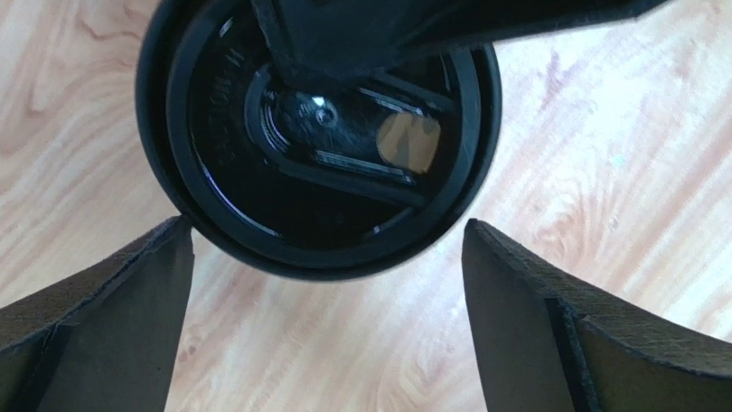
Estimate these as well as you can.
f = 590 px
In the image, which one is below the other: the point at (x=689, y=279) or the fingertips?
the point at (x=689, y=279)

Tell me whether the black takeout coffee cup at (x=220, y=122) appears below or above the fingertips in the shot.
above

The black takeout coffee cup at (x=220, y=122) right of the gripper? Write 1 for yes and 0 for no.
0

